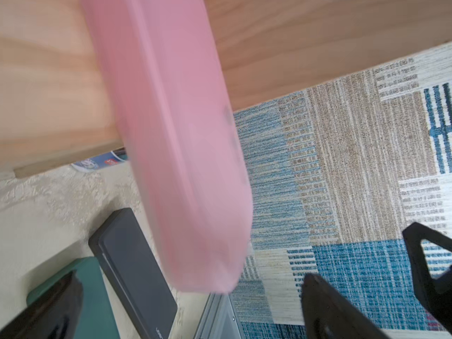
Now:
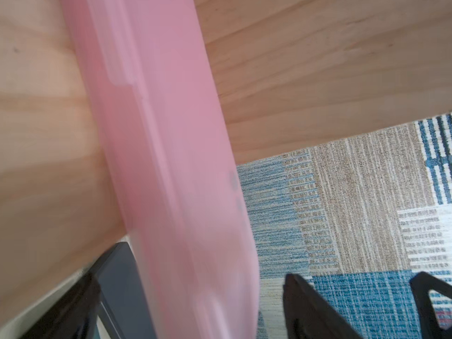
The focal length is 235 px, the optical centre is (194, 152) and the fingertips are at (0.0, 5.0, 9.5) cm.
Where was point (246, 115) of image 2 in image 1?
[242, 60]
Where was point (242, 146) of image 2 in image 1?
[239, 93]
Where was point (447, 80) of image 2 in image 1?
[444, 10]
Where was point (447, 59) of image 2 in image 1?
out of view
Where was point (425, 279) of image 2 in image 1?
[418, 229]
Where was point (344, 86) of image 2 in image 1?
[339, 23]
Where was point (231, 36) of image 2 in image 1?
out of view
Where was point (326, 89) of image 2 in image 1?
[321, 28]
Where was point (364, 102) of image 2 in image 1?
[359, 40]
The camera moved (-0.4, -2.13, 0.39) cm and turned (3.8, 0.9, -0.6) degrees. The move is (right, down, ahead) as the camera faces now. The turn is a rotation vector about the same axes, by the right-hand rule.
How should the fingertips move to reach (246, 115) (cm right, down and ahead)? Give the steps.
Same point in image 1: (242, 60)
Lens distortion: small, but non-square pixels can throw off triangulation
Depth by eye ≈ 14.2 cm
Right of the camera = (x - centre x) * depth / focal length = (246 - 194) * 14.2 / 235 = 3.1 cm
Down from the camera = (y - centre y) * depth / focal length = (115 - 152) * 14.2 / 235 = -2.2 cm
Offset = (right, down, depth) - fingertips = (3.1, -2.2, 14.2) - (0.0, 5.0, 9.5) = (3.1, -7.2, 4.7) cm
Between the fingers? no
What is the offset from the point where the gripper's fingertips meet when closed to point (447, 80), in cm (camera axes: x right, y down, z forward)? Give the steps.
Same point in image 1: (444, 10)
Lens distortion: small, but non-square pixels can throw off triangulation
Depth by eye ≈ 10.8 cm
Right of the camera ≈ 11.7 cm
Down from the camera ≈ -3.1 cm
Offset = (right, down, depth) - fingertips = (11.7, -3.1, 10.8) - (0.0, 5.0, 9.5) = (11.7, -8.1, 1.3) cm
Between the fingers? no
